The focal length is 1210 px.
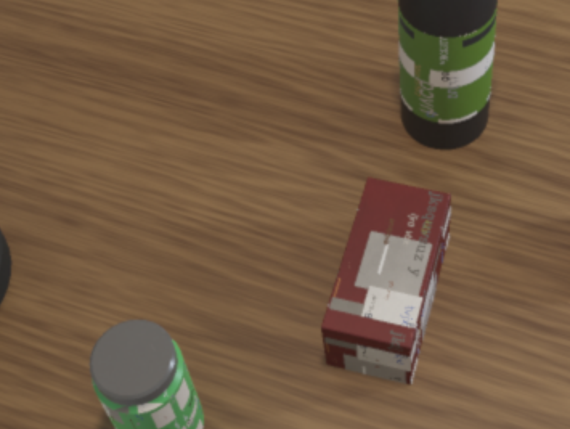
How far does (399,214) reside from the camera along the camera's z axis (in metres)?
0.915

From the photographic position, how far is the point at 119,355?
816mm

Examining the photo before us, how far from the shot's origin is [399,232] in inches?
35.70

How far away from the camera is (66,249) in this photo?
3.293 ft

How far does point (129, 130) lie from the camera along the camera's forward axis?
3.478 feet

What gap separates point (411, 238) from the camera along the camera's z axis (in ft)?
2.962

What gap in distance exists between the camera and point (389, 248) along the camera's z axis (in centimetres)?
90.1

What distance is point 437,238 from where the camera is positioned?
901 mm

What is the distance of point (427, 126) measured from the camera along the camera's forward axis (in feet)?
3.267
